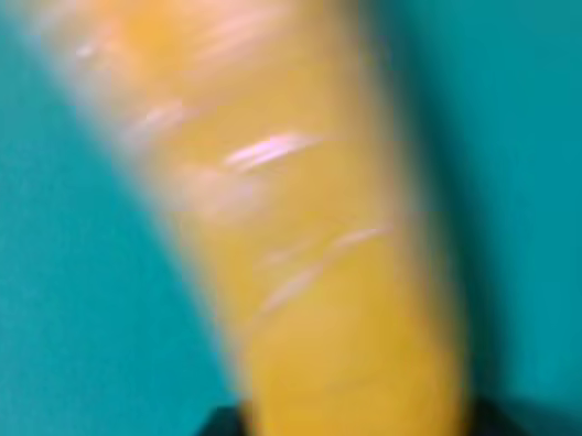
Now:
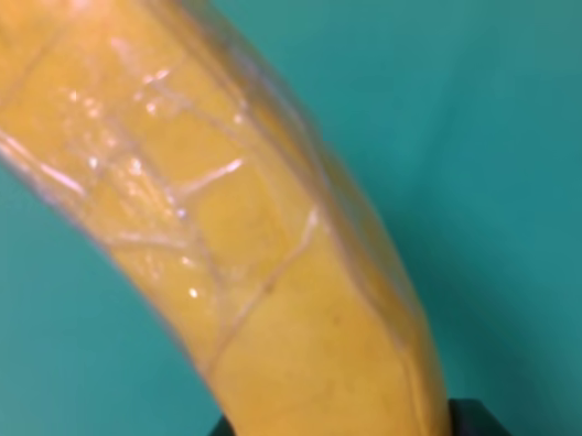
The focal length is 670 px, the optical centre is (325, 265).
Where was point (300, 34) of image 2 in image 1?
out of view
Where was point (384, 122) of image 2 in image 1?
out of view
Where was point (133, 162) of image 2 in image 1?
moved
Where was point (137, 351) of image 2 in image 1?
out of view
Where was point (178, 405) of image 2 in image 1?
out of view
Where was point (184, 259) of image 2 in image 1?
moved
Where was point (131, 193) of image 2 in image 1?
moved
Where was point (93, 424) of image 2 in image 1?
out of view
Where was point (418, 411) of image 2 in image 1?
moved
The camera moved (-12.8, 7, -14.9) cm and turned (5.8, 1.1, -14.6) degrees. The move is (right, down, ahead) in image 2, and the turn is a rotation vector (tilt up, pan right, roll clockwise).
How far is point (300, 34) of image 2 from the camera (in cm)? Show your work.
In image 1: out of view, so can't triangulate
Depth by eye ≈ 28.2 cm
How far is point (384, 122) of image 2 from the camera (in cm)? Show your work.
In image 1: out of view, so can't triangulate
Depth by eye ≈ 28.6 cm
